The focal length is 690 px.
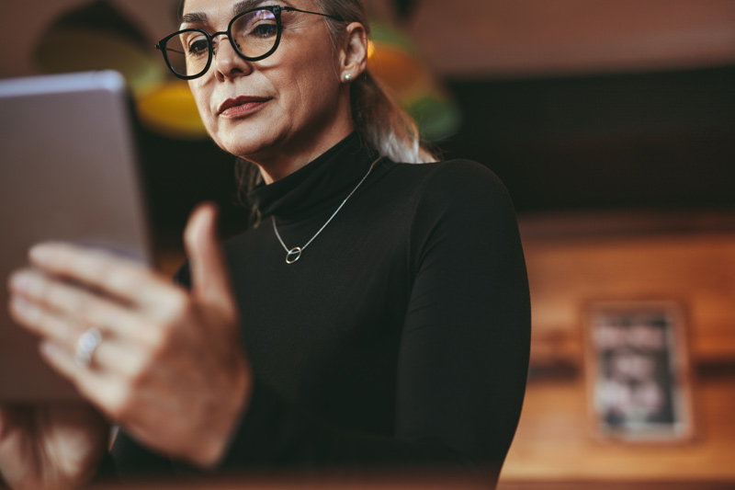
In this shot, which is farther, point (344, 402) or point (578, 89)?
point (578, 89)

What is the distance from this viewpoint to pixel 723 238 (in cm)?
420

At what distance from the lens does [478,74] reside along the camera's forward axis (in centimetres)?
393

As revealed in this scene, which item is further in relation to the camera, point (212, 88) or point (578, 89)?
point (578, 89)

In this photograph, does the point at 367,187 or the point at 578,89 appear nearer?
the point at 367,187

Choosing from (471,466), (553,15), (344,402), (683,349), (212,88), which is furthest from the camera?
(683,349)

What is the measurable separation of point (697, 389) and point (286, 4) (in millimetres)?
3780

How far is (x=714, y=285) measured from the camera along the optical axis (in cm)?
414

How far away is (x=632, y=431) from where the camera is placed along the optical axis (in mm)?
3936

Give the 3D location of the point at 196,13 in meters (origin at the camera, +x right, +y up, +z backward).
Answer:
(-0.26, 0.34, -1.03)

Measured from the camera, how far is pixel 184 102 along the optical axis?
261 cm

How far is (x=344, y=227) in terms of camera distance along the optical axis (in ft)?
3.41

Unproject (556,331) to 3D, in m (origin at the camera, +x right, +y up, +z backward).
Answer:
(1.16, -0.53, -4.23)

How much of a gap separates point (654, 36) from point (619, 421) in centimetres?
213

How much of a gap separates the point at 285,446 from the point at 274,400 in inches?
1.4

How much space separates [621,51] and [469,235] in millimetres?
3259

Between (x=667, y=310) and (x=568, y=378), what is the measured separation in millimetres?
717

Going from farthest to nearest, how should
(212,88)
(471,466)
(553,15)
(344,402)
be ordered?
(553,15), (212,88), (344,402), (471,466)

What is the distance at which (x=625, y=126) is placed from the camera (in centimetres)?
362

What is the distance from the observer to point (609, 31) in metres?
3.44

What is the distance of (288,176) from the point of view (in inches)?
43.3

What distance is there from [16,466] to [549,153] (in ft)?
11.2

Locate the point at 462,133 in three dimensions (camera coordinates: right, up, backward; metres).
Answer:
(0.53, 0.62, -3.83)
